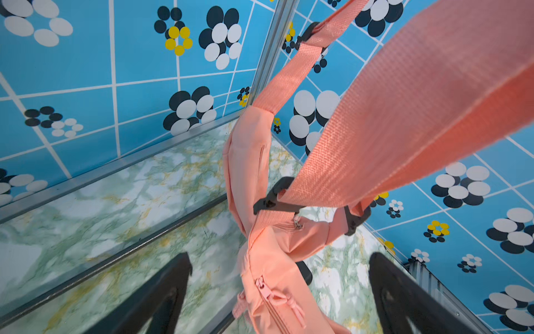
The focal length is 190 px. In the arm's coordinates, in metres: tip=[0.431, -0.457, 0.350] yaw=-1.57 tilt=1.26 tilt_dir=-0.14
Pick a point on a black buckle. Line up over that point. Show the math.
Black buckle: at (355, 220)
Spot straight below the gripper: (199, 320)
Offset right in the image ≈ 0.140 m
Offset up in the image ≈ 0.079 m
Image right, in the arm's axes = (cos(yaw), sin(yaw)) = (cos(-1.57), sin(-1.57)) = (0.001, -1.000)
Image up, in the arm's axes = (-sin(yaw), cos(yaw)) = (1.000, 0.001)
Move = offset right × image right + offset up × image up = 0.140 × (0.001, -1.000) + 0.079 × (1.000, 0.001) = (0.079, -0.140) m
Goal = tip + move = (0.431, -0.457) + (0.079, -0.140) = (0.510, -0.597) m
Distance to move = √(0.079² + (-0.140)²) = 0.161 m
Lined up before the move (within 0.02 m)? 0.161 ≥ 0.02, so no
